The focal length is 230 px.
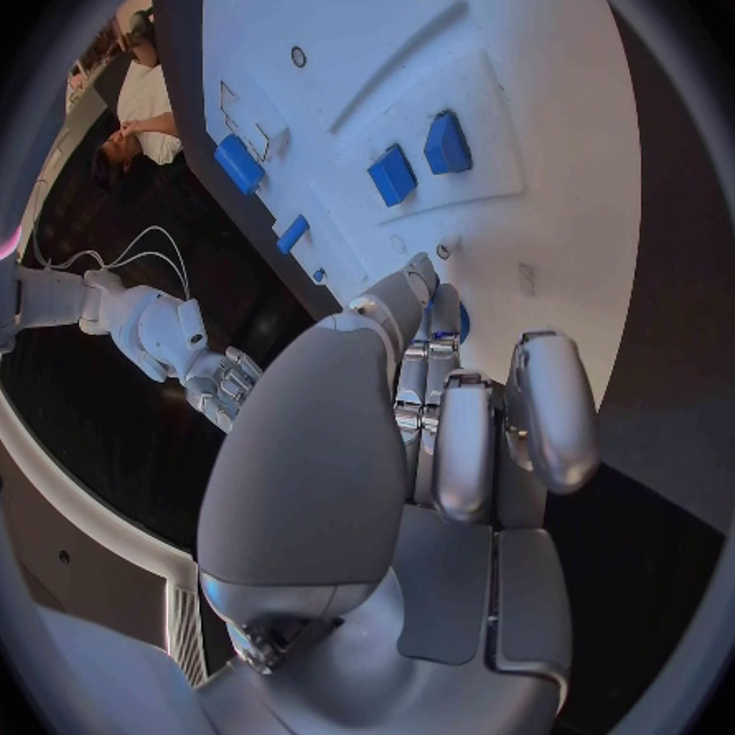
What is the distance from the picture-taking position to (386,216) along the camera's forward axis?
0.145m

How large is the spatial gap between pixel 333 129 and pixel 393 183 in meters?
0.067

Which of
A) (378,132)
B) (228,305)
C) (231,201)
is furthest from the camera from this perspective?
(228,305)

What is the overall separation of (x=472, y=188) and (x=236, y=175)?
0.836 feet

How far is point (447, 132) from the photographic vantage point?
6.9 cm

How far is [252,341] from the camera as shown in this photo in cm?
136.2

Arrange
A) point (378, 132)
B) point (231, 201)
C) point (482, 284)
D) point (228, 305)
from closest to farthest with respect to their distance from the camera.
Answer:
1. point (378, 132)
2. point (482, 284)
3. point (231, 201)
4. point (228, 305)

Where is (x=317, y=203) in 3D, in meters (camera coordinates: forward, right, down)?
(0.198, -0.051, -0.131)

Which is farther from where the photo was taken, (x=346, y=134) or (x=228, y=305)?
(x=228, y=305)

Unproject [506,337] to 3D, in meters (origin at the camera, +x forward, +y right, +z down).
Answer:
(0.152, 0.108, -0.019)

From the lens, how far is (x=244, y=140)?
176mm

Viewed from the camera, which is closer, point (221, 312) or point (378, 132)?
point (378, 132)

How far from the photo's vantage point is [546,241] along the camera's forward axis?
83 mm

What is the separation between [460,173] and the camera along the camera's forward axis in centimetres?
8.7

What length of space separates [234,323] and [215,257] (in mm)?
373

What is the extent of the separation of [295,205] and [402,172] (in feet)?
0.564

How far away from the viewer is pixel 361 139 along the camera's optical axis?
10.8cm

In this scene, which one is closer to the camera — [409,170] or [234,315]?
[409,170]

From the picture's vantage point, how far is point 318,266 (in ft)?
0.969

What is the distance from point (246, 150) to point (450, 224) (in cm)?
23.9

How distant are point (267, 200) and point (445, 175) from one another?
0.275 meters

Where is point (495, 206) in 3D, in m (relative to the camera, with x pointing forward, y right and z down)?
(0.092, 0.065, -0.066)

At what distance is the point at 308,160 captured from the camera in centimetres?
15.9
